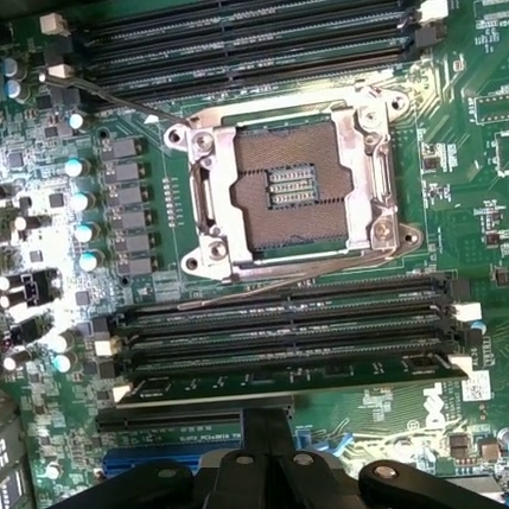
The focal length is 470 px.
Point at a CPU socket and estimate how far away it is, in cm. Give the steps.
Position in the image: (291, 180)
Endpoints: (192, 198), (392, 170)
Size in the image = √((392 − 192)² + (198 − 170)²) = 202 px
Actual size ≈ 8.3 cm
Depth = focal length × actual size / size in the image = 470 × 8.3 / 202 = 19.3 cm
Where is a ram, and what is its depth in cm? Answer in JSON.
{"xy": [288, 367], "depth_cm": 20.4}
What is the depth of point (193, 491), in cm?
10.0
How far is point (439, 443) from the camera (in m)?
0.204
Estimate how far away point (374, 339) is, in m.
0.200
